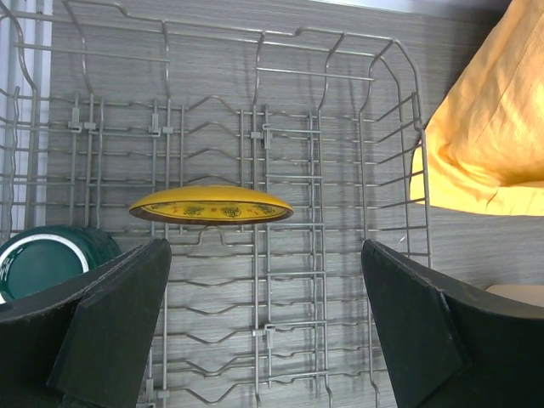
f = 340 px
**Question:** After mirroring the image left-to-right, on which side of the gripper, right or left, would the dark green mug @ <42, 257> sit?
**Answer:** right

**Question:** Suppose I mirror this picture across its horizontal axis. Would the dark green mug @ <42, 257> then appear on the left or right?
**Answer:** left

